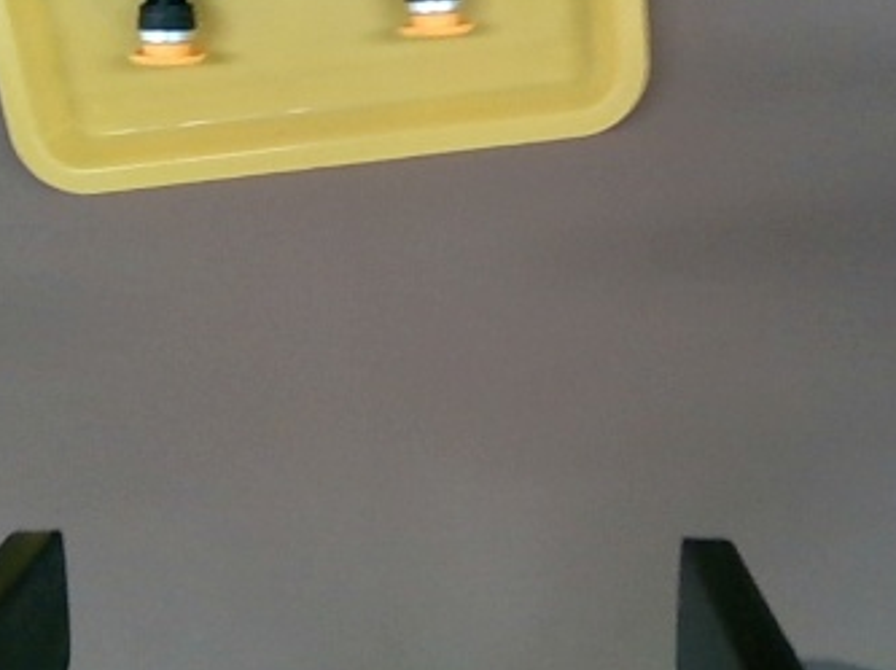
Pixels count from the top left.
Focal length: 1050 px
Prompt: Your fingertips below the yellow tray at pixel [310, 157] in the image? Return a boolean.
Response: True.

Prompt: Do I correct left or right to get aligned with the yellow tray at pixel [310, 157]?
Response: Left, no doubt.

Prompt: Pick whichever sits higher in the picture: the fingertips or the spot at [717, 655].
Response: In the picture, the fingertips appear higher than the spot at [717, 655].

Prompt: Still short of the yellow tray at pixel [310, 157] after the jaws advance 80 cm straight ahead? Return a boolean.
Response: False

